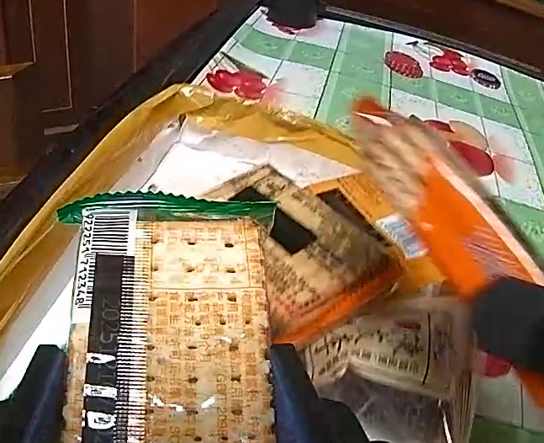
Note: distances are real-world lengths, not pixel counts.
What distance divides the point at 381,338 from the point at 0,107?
0.877 meters

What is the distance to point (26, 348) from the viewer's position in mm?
198

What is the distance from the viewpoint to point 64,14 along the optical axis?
1.266 metres

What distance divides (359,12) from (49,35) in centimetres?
83.8

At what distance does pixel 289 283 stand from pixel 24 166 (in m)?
0.656

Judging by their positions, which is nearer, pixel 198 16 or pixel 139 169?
pixel 139 169

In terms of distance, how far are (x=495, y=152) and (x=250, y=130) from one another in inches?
9.41

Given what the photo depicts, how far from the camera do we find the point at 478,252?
12.2 centimetres

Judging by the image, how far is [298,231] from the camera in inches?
8.53

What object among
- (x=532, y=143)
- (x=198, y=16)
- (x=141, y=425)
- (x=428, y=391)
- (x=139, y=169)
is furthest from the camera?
(x=198, y=16)

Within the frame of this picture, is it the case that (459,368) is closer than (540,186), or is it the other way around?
(459,368)

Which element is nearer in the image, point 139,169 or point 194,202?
point 194,202

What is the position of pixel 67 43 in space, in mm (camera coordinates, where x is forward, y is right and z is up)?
(1330, -563, 511)

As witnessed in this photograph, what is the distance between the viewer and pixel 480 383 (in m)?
0.241

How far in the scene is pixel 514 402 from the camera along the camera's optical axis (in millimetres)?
235

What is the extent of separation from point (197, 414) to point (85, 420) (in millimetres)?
23

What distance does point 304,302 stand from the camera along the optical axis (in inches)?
7.50

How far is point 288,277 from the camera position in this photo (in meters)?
0.199

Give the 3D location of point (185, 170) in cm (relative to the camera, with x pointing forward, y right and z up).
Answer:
(31.1, -5.2, 3.1)

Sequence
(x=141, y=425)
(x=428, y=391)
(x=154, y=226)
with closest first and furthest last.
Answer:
(x=141, y=425), (x=154, y=226), (x=428, y=391)

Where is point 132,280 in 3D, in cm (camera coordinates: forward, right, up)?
(11.6, -3.2, -1.4)

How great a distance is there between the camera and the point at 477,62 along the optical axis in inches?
22.84

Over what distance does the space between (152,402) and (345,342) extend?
102 millimetres
